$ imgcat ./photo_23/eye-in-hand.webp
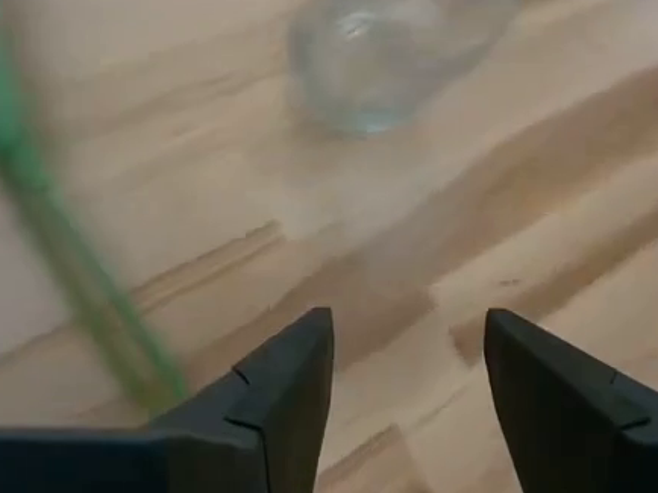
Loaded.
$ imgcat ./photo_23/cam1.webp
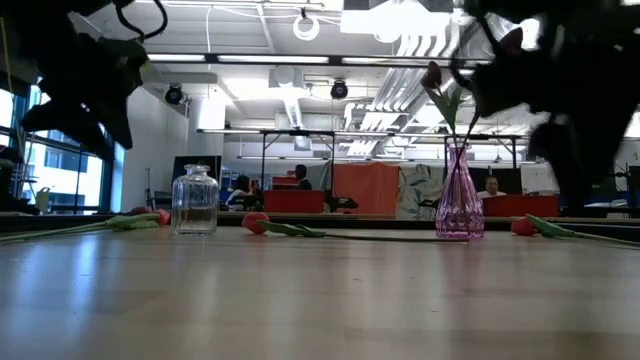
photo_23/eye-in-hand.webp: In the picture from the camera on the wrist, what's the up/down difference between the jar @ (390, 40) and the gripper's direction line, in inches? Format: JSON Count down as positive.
{"down_in": -2.7}
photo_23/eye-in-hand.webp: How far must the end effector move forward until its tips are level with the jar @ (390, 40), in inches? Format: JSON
{"answer_in": 6.1}
